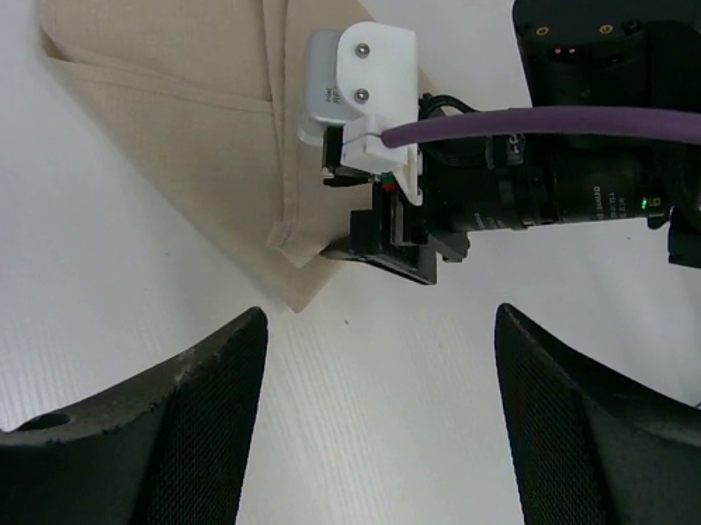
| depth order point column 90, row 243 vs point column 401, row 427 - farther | point column 401, row 427 |
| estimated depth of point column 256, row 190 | 39.9 cm |
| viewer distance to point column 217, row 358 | 10.7 cm |
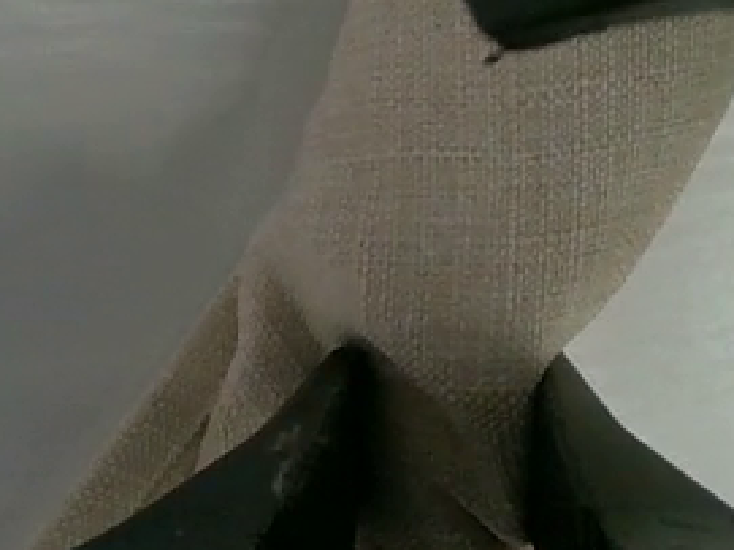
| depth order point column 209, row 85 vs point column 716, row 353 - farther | point column 716, row 353 |
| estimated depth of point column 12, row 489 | 14.9 cm |
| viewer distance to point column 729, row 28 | 12.4 cm |
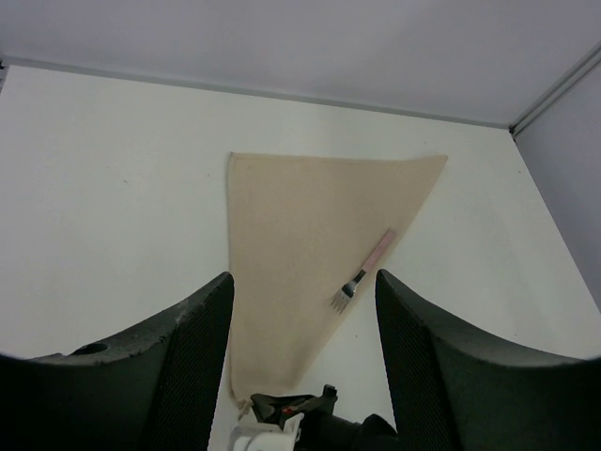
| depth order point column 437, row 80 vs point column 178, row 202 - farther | point column 437, row 80 |
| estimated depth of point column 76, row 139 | 58.2 cm |
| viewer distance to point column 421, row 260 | 67.4 cm |
